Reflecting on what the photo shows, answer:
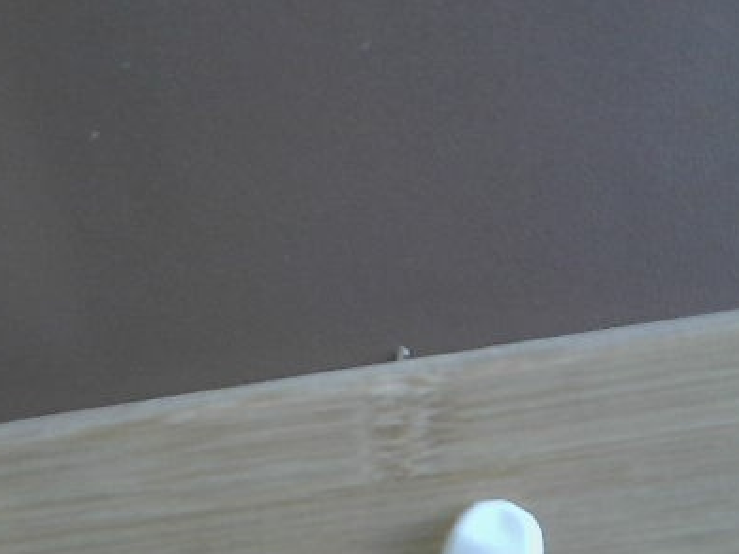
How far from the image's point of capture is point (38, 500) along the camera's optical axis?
161mm

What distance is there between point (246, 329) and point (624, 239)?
76 millimetres

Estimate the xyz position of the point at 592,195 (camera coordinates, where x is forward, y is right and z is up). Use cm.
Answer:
(17.0, 4.3, 1.5)

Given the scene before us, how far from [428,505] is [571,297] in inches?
1.93

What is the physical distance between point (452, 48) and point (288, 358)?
68 millimetres

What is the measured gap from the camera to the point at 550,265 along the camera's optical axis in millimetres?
171

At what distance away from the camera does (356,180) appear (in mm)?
172

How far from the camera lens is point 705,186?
169mm

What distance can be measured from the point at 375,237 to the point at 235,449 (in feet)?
0.16

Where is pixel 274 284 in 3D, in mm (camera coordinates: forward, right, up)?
(174, -19, -2)

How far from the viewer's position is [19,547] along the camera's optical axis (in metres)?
0.16

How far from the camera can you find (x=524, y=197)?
0.17m

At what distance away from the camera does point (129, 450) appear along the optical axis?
160 mm

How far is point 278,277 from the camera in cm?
17.4

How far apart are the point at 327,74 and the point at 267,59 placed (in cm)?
1.2

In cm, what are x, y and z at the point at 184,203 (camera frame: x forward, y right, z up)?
(17.4, -3.7, 1.5)

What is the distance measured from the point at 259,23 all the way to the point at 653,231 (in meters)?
0.09

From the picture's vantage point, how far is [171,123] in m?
0.17
